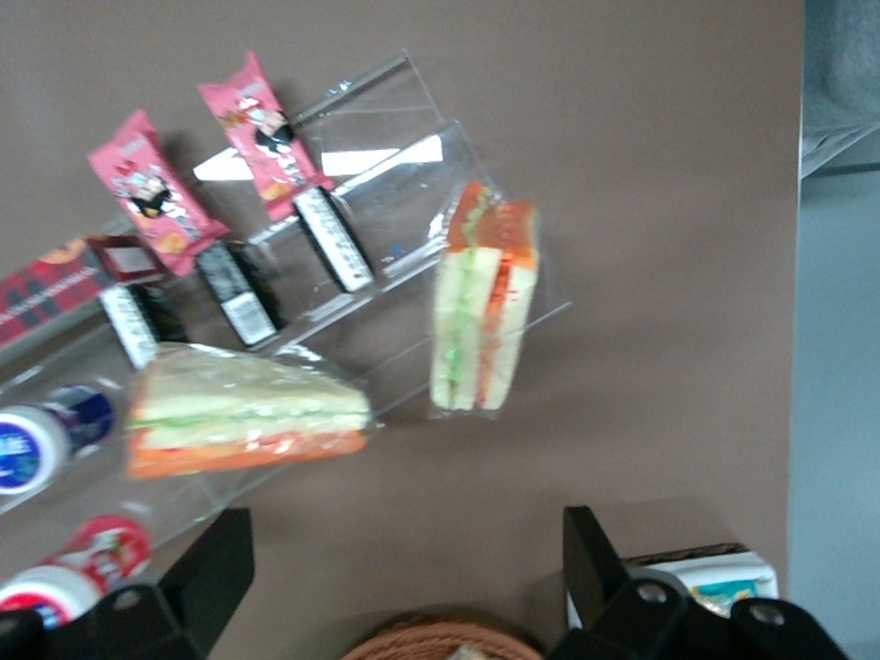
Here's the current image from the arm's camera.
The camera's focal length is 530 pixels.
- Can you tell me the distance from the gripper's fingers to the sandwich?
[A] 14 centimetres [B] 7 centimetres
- A
